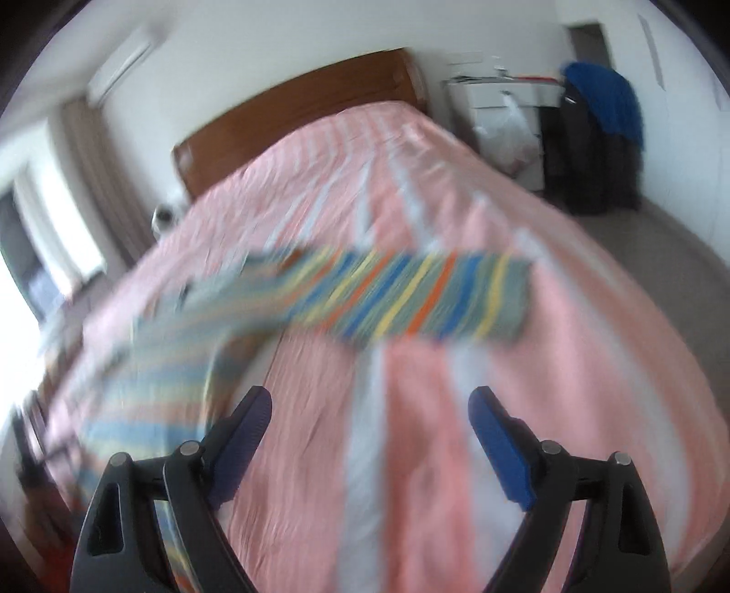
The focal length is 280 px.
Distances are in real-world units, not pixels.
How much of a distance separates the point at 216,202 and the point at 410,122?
115.9cm

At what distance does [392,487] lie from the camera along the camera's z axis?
5.59 inches

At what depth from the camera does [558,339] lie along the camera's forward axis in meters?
0.165

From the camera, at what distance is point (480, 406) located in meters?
0.090

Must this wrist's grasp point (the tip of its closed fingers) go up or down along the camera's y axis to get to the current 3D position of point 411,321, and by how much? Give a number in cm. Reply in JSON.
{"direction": "up", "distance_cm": 2.9}

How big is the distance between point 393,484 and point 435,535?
0.137ft

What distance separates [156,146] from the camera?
1.504m

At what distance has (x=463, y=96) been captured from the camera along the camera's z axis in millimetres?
1144

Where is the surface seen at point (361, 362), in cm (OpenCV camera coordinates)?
(-0.6, 4.0, 22.5)

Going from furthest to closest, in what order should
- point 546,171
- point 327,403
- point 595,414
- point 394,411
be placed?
point 546,171
point 327,403
point 394,411
point 595,414

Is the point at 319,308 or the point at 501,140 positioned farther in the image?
the point at 501,140

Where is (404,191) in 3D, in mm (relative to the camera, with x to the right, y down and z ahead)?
(61, -205, 443)

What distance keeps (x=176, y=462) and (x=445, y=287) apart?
0.785 feet

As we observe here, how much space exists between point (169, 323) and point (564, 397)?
53.1cm

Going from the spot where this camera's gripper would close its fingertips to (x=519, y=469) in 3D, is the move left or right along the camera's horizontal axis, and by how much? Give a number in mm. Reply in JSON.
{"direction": "right", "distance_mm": 39}

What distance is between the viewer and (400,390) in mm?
193

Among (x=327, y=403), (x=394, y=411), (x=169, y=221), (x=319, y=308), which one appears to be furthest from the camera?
(x=169, y=221)

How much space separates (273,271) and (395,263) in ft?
0.629

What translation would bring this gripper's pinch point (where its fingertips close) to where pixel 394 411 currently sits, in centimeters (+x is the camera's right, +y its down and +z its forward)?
(1.6, 3.0, 5.3)

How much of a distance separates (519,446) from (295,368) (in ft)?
0.675

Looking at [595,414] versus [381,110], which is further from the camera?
[381,110]

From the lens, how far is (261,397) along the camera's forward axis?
9.5 cm

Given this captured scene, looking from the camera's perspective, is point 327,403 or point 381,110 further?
point 381,110

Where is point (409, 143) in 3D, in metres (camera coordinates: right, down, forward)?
(0.162, -0.689, 0.986)

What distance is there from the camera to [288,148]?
1316 millimetres

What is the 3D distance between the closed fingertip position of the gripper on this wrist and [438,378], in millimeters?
76

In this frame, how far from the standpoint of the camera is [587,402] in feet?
0.409
